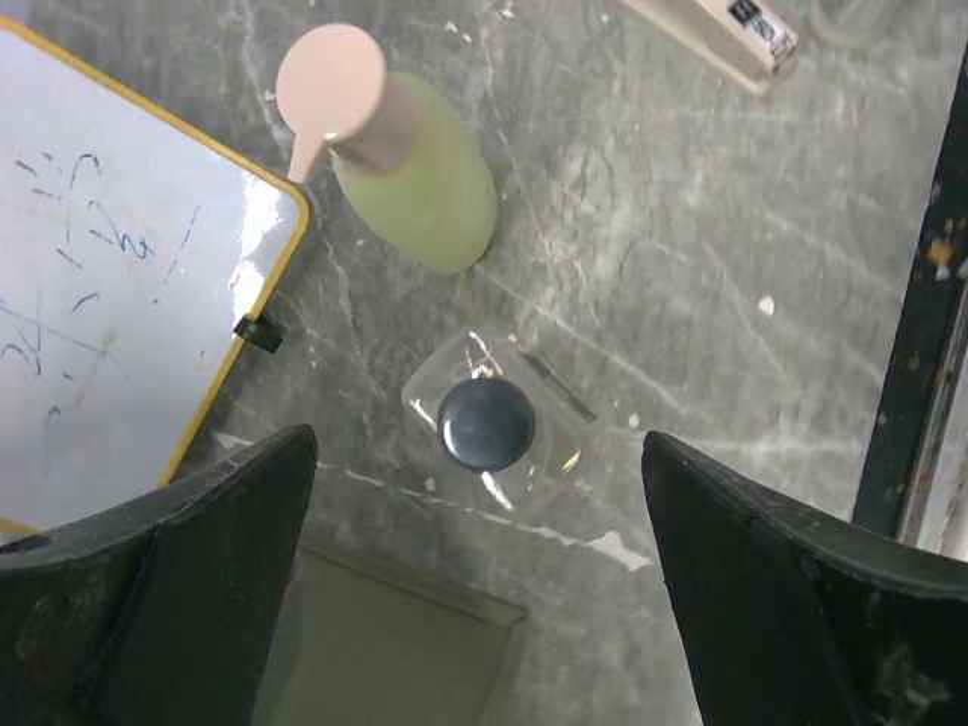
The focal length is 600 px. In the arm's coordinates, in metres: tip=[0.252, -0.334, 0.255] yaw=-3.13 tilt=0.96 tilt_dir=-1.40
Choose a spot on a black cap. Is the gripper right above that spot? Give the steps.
Black cap: at (486, 416)
Going straight down, the gripper lands at: (529, 431)
Gap right in the image ≈ -0.015 m
Gap up in the image ≈ 0.005 m
Image right, in the arm's axes = (cos(yaw), sin(yaw)) = (cos(-3.13), sin(-3.13)) = (-1.000, -0.012)
Image up, in the arm's axes = (-sin(yaw), cos(yaw)) = (0.012, -1.000)
Move = gap right · image right + gap up · image up = -0.015 · (-1.000, -0.012) + 0.005 · (0.012, -1.000) = (0.015, -0.005) m
Target = tip + move = (0.252, -0.334) + (0.015, -0.005) = (0.267, -0.339) m
Distance to move = √(0.015² + (-0.005)²) = 0.016 m
Lined up (within 0.02 m)? 0.016 < 0.02, so yes
